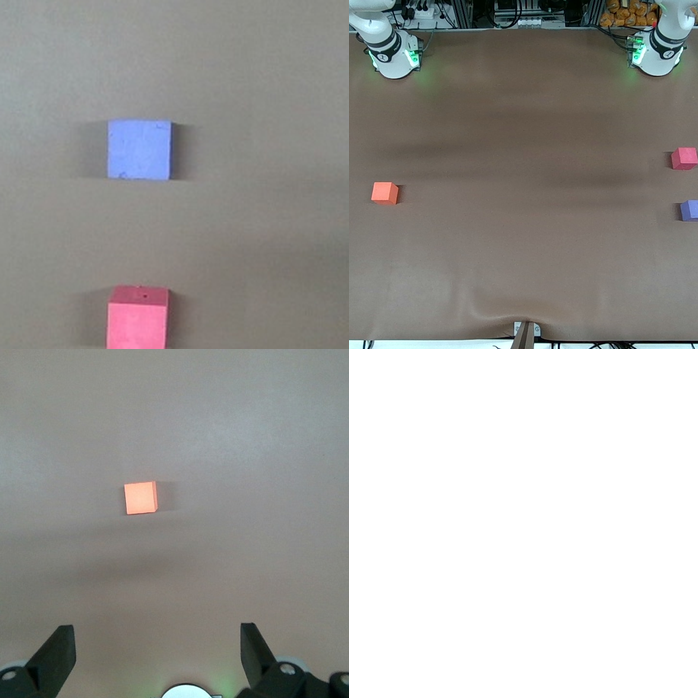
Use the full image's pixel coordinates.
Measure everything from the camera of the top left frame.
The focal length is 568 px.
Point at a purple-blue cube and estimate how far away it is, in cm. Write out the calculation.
Pixel: (140, 149)
Edges: (109, 148), (171, 150)
Size in pixels = √((171 - 109)² + (150 - 148)²) = 62 px
True size ≈ 6.2 cm
Depth = focal length · true size / size in pixels = 568 · 6.2 / 62 = 56.8 cm
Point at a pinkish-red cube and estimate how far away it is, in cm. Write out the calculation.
Pixel: (137, 324)
Edges: (107, 321), (167, 325)
Size in pixels = √((167 - 107)² + (325 - 321)²) = 60 px
True size ≈ 6.2 cm
Depth = focal length · true size / size in pixels = 568 · 6.2 / 60 = 58.7 cm
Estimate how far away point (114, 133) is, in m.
0.563
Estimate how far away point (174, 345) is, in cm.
64.3
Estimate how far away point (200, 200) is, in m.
0.628
